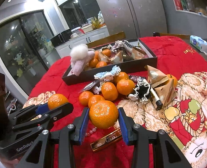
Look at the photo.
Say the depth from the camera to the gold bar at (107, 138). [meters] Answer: About 0.126 m.
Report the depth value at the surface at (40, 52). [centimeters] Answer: About 148.5 cm.
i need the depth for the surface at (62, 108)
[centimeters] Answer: About 11.6 cm.
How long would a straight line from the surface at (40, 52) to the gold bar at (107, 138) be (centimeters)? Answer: About 211.1 cm.
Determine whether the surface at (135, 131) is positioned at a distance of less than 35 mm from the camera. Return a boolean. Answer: False
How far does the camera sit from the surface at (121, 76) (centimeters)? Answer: About 19.8 cm.
